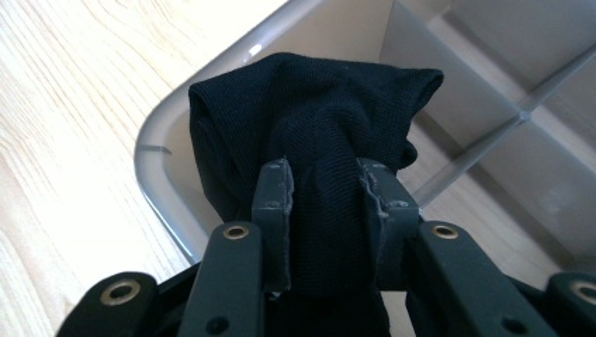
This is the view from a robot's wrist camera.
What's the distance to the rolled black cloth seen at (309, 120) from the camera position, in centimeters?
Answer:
9.0 centimeters
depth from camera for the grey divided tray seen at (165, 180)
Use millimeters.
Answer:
94 millimeters
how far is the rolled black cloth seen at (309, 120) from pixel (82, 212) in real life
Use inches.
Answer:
6.4 inches
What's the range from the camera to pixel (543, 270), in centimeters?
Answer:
15.2 centimeters
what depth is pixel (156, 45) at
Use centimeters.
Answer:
19.9 centimeters
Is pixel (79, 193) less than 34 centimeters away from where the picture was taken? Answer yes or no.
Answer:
yes
